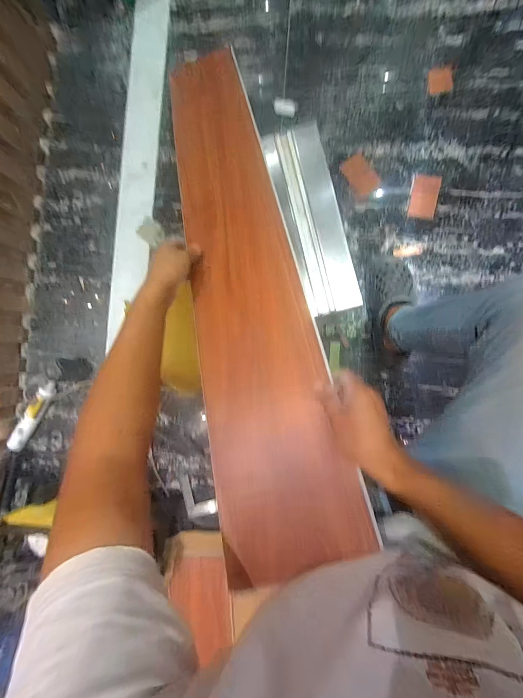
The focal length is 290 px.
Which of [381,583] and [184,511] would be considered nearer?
[381,583]

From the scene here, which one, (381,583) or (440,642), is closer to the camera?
(440,642)

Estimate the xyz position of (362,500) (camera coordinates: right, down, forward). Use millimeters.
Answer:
(119, 178, 345)

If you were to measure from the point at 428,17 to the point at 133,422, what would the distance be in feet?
4.048

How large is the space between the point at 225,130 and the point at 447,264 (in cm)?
64.7

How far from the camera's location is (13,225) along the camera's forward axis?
859 millimetres

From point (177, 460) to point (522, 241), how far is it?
1106mm

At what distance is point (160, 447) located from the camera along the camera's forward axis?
863 millimetres

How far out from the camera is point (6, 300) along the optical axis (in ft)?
2.829

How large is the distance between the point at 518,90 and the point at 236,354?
1.035 meters

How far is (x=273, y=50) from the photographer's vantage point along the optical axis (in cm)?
84.6

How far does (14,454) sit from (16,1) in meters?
1.241

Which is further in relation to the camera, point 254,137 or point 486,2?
point 486,2

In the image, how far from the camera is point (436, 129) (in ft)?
2.620

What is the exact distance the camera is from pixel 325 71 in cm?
83.6

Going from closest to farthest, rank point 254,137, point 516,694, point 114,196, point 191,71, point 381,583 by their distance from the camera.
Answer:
point 516,694
point 381,583
point 254,137
point 191,71
point 114,196

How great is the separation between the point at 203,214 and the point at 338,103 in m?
0.612

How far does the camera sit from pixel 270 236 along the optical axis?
0.509 meters

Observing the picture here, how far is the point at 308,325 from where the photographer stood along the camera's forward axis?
0.432m

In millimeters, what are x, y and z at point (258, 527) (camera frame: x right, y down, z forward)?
(-3, 218, 359)

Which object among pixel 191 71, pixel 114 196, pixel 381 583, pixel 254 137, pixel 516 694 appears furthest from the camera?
pixel 114 196

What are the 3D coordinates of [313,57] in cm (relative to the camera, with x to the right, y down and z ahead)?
(14.8, -83.4, 84.0)

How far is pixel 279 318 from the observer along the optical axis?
0.449 metres
